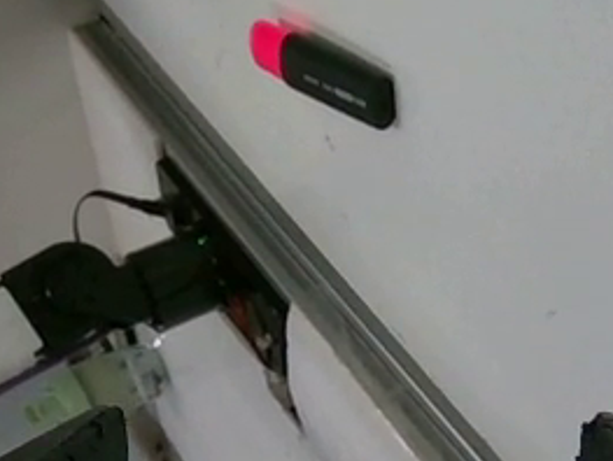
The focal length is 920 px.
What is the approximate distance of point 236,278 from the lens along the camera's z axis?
0.660 meters

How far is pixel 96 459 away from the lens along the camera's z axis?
0.134 m

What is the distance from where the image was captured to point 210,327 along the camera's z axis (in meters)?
0.822

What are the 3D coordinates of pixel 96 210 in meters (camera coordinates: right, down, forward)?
(-0.218, -0.019, 0.987)

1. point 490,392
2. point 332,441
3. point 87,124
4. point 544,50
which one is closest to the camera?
point 544,50

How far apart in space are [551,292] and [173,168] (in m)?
0.426

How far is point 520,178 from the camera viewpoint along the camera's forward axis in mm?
329

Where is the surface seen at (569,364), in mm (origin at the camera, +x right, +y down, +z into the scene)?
(101, 51, 340)

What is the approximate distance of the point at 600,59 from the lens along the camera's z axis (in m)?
0.272

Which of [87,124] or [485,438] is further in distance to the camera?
[87,124]

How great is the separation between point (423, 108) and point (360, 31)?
0.161ft

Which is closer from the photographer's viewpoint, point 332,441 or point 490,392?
point 490,392

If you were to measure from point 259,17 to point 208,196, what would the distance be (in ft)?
0.640

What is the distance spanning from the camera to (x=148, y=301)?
63.9 cm

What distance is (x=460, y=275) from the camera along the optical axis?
15.47 inches

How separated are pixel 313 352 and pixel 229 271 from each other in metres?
0.115

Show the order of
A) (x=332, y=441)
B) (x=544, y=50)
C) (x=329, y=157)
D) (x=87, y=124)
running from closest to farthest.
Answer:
(x=544, y=50) < (x=329, y=157) < (x=332, y=441) < (x=87, y=124)

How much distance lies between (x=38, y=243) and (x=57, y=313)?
1.199 feet

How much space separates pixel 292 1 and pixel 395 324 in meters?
0.167

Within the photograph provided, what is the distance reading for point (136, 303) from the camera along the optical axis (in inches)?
25.00

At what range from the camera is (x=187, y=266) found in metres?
0.656

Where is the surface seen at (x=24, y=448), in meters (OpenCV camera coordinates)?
(-0.038, 0.029, 0.124)
